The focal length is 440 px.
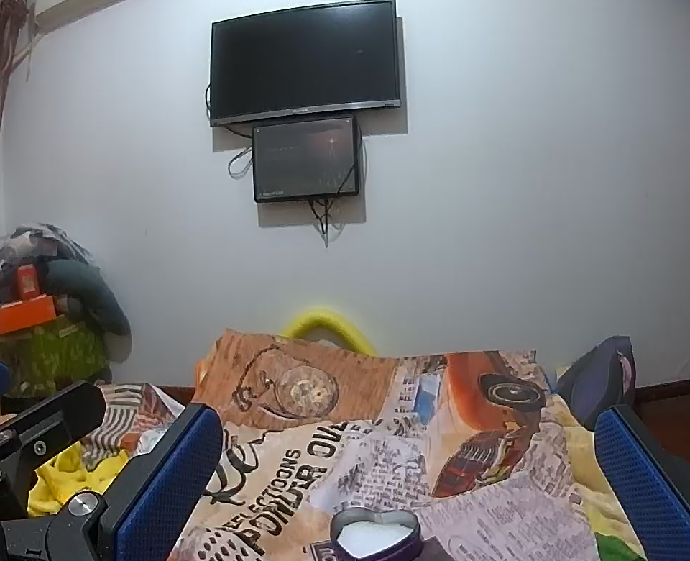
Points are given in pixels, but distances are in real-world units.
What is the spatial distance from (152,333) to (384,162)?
121.7cm

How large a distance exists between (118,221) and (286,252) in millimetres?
788

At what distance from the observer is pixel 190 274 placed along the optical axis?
1.759 metres

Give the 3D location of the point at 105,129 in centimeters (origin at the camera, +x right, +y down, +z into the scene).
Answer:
(-109.1, -66.5, 170.0)

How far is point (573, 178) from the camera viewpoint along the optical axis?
1509 millimetres

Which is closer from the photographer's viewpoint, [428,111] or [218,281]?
[428,111]

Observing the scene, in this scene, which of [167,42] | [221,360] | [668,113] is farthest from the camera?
[167,42]

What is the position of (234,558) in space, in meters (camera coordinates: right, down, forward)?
(-0.126, 0.290, 0.394)

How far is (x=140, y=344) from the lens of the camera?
184.5cm

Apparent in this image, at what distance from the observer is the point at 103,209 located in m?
1.758

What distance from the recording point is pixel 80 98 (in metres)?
1.690

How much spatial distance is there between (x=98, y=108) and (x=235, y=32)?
742mm

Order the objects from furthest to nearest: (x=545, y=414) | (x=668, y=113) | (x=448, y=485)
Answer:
(x=668, y=113) > (x=545, y=414) > (x=448, y=485)

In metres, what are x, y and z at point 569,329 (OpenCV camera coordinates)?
(0.898, 0.196, 1.618)

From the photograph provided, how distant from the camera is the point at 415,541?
41.1 cm

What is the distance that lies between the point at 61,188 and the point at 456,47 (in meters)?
1.842

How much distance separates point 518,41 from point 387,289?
1.105 meters

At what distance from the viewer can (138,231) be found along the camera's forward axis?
69.11 inches

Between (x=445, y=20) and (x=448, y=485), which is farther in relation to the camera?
(x=445, y=20)

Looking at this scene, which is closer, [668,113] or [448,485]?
[448,485]

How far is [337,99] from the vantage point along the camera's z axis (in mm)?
1509

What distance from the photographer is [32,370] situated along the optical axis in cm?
141.9

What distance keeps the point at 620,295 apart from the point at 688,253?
0.399 meters
